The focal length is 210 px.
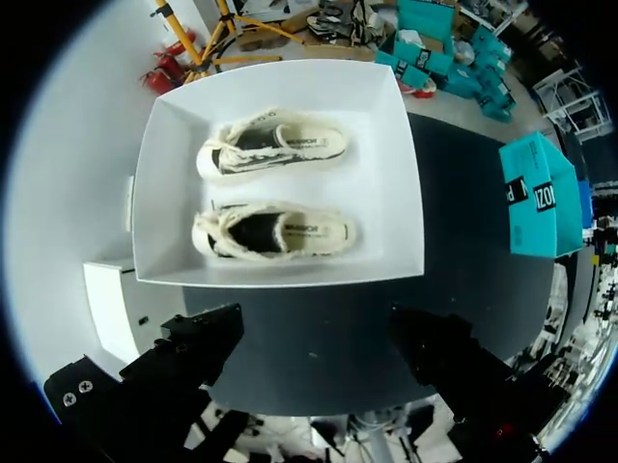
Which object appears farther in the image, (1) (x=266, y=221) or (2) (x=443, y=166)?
(2) (x=443, y=166)

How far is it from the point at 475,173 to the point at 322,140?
36.0 centimetres

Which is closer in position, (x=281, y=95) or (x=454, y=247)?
(x=281, y=95)

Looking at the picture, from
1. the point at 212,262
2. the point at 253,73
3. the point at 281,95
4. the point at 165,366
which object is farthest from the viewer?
the point at 212,262

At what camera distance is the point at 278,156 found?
27.3 centimetres

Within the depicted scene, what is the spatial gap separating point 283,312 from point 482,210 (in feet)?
1.566

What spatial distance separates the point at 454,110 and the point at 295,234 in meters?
1.598

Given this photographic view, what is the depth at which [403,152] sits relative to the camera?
235mm

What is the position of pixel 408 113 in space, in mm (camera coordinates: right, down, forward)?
(202, -265, 344)

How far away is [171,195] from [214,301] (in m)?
0.212

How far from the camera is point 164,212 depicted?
10.75 inches

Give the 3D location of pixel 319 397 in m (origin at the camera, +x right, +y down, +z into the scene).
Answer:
(0.010, 0.355, 0.348)

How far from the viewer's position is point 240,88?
0.802 ft

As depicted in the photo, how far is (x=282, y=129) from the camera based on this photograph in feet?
0.961

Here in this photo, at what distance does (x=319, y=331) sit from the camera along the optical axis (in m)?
0.346

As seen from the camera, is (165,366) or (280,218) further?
(280,218)

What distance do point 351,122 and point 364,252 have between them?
0.241m

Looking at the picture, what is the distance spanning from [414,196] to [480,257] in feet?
0.980

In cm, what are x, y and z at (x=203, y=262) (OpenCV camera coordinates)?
(-20.6, 4.8, 33.8)

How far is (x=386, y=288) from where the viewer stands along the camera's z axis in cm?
34.6

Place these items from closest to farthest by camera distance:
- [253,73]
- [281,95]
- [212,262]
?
1. [253,73]
2. [281,95]
3. [212,262]

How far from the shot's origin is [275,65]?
20.7cm

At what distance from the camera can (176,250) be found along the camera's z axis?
0.301m
